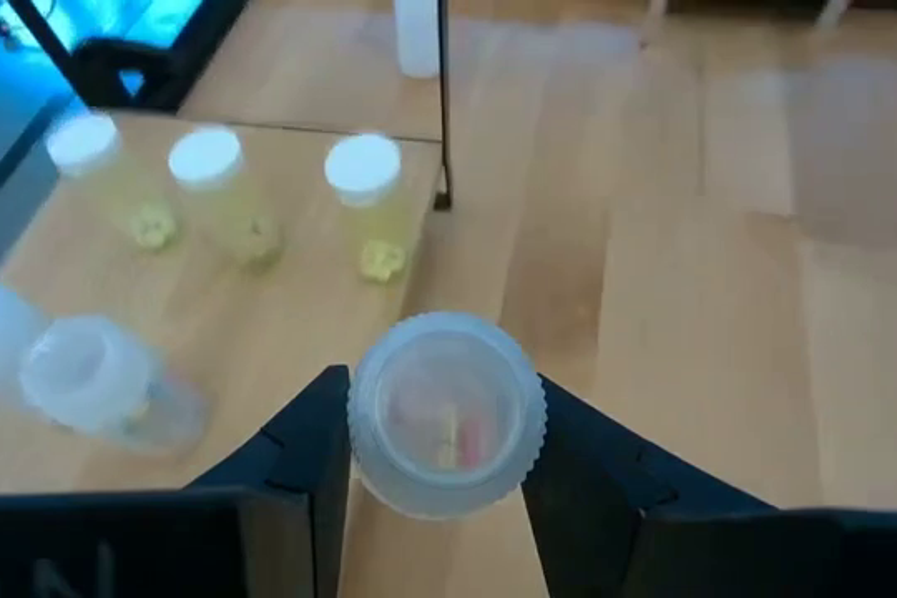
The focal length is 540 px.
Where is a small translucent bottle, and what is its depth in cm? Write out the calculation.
Position in the image: (83, 143)
Edges: (67, 119), (158, 248)
Span in pixels = sqrt((158 - 67)^2 + (248 - 119)^2) = 158 px
Actual span: about 6.4 cm
Depth = focal length * actual span / span in pixels = 540 * 6.4 / 158 = 21.9 cm
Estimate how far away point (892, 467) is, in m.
0.219
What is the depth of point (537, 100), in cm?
34.3
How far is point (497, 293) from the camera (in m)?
0.276
